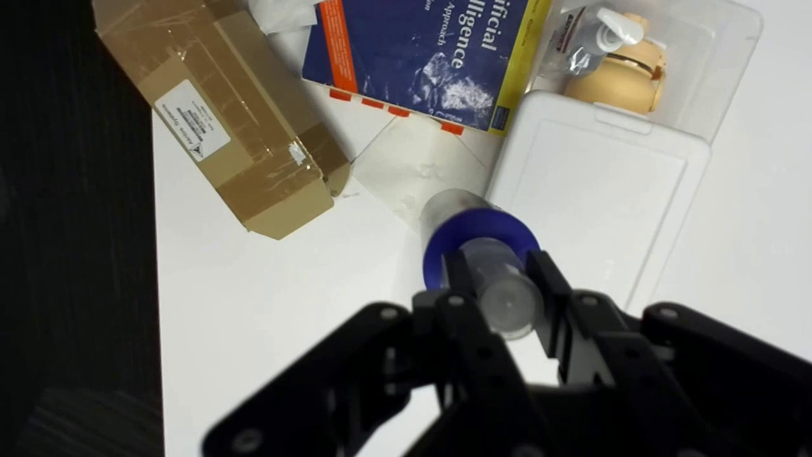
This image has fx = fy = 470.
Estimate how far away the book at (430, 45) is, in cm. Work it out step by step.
Actual span: about 23.6 cm
Edges: (318, 21), (531, 68)
Span in pixels = sqrt((531 - 318)^2 + (68 - 21)^2) = 218 px
Distance = focal length * actual span / span in pixels = 470 * 23.6 / 218 = 50.9 cm
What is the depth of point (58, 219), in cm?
136.9
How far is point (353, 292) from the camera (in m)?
0.632
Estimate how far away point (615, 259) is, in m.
0.500
